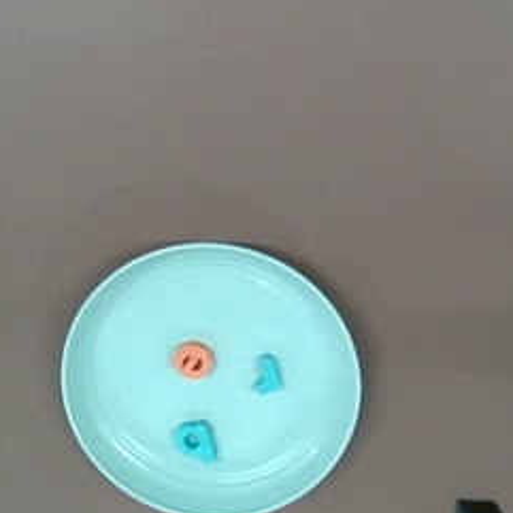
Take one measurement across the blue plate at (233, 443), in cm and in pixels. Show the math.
Actual size ~ 19.9 cm
Edge pixels: (62, 382), (360, 382)
Apparent size = 360 - 62 = 298 px
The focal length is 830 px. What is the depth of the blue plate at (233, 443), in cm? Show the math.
Distance from the camera = focal length * actual size / apparent size = 830 * 19.9 / 298 = 55.4 cm
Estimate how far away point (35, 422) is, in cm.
58.9
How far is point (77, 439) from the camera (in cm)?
59.0
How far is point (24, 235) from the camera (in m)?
0.555
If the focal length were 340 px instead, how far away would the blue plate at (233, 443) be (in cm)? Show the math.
Distance from the camera = focal length * actual size / apparent size = 340 * 19.9 / 298 = 22.7 cm
